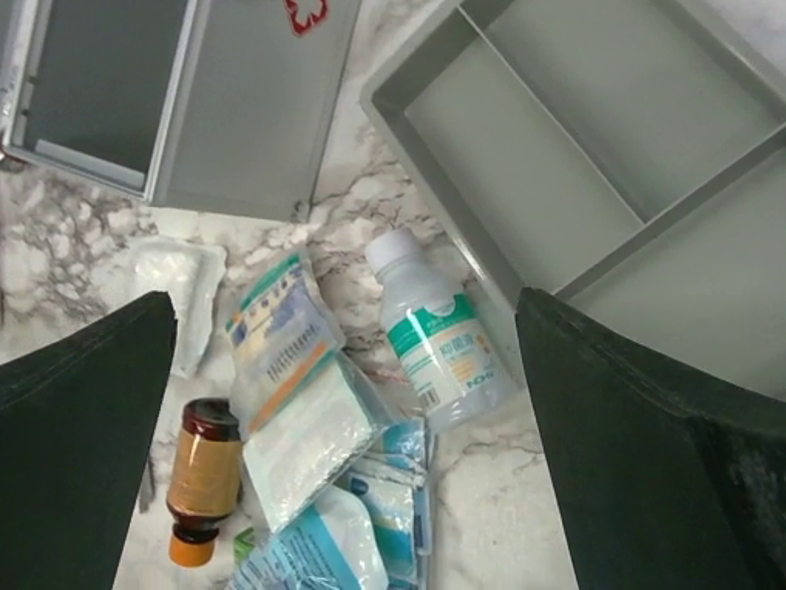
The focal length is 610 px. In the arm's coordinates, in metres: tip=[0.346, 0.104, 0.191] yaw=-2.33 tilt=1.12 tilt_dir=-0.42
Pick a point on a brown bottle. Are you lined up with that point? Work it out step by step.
Brown bottle: pixel (204, 485)
Going straight down, the gripper lands at: (564, 304)
Gap right in the picture ≈ -0.214 m
Gap up in the picture ≈ -0.107 m
Picture right, in the arm's axes = (cos(yaw), sin(yaw)) = (cos(-2.33), sin(-2.33)) = (-0.688, -0.725)
Picture up, in the arm's axes = (-sin(yaw), cos(yaw)) = (0.725, -0.688)
Move = gap right × picture right + gap up × picture up = -0.214 × (-0.688, -0.725) + (-0.107) × (0.725, -0.688) = (0.070, 0.229) m
Goal = tip + move = (0.346, 0.104) + (0.070, 0.229) = (0.416, 0.333) m
Distance to move = √(0.070² + 0.229²) = 0.239 m
Lined up (within 0.02 m)? 0.239 ≥ 0.02, so no
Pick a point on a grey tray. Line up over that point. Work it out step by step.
Grey tray: pixel (609, 153)
Going straight down, the gripper lands at: (564, 304)
Gap right in the picture ≈ 0.025 m
Gap up in the picture ≈ 0.069 m
Picture right, in the arm's axes = (cos(yaw), sin(yaw)) = (cos(-2.33), sin(-2.33)) = (-0.688, -0.725)
Picture up, in the arm's axes = (-sin(yaw), cos(yaw)) = (0.725, -0.688)
Move = gap right × picture right + gap up × picture up = 0.025 × (-0.688, -0.725) + 0.069 × (0.725, -0.688) = (0.033, -0.066) m
Goal = tip + move = (0.346, 0.104) + (0.033, -0.066) = (0.379, 0.038) m
Distance to move = √(0.033² + (-0.066)²) = 0.074 m
Lined up already (within 0.02 m)? 0.074 ≥ 0.02, so no
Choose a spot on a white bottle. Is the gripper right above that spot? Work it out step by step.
White bottle: pixel (459, 377)
Going straight down, the gripper lands at: (564, 304)
Gap right in the picture ≈ -0.038 m
Gap up in the picture ≈ -0.033 m
Picture right, in the arm's axes = (cos(yaw), sin(yaw)) = (cos(-2.33), sin(-2.33)) = (-0.688, -0.725)
Picture up, in the arm's axes = (-sin(yaw), cos(yaw)) = (0.725, -0.688)
Move = gap right × picture right + gap up × picture up = -0.038 × (-0.688, -0.725) + (-0.033) × (0.725, -0.688) = (0.002, 0.050) m
Goal = tip + move = (0.346, 0.104) + (0.002, 0.050) = (0.348, 0.154) m
Distance to move = √(0.002² + 0.050²) = 0.050 m
Lined up (within 0.02 m)? 0.050 ≥ 0.02, so no
